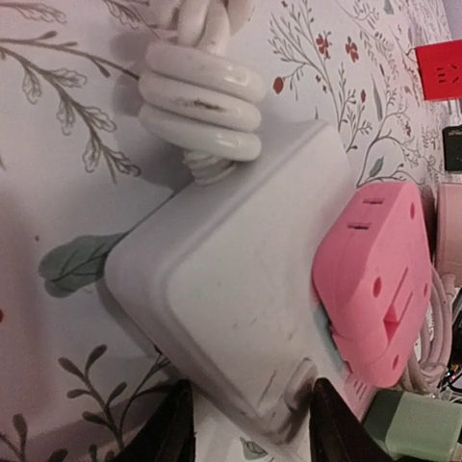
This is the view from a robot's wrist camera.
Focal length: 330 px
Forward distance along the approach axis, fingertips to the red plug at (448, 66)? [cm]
About 24.3 cm along the axis.
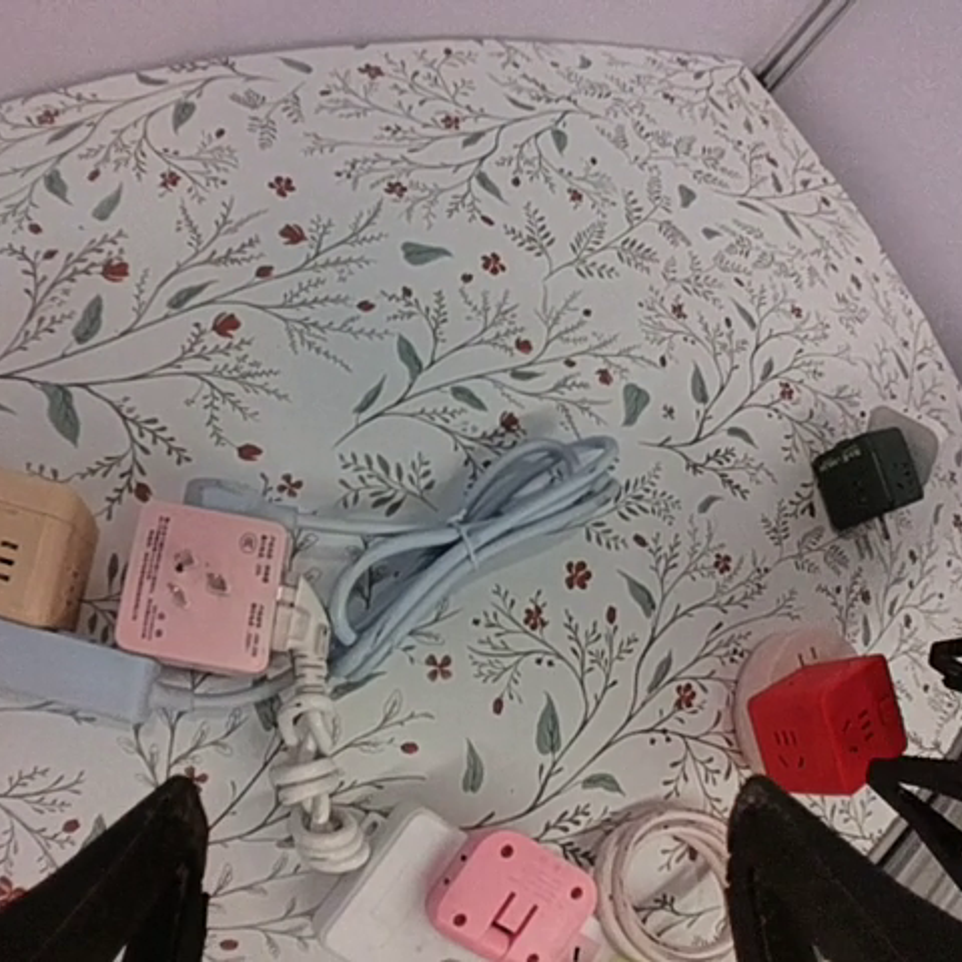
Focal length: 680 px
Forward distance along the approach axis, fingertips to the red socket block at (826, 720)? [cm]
About 14.7 cm along the axis.
